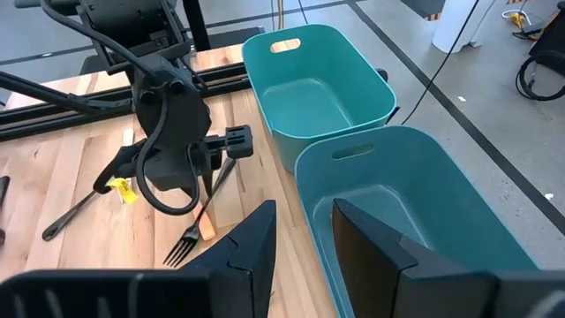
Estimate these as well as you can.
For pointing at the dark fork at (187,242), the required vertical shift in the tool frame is down.
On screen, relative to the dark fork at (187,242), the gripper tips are higher.
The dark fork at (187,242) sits 0.355 m from the gripper's fingertips.
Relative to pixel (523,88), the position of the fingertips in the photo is lower.
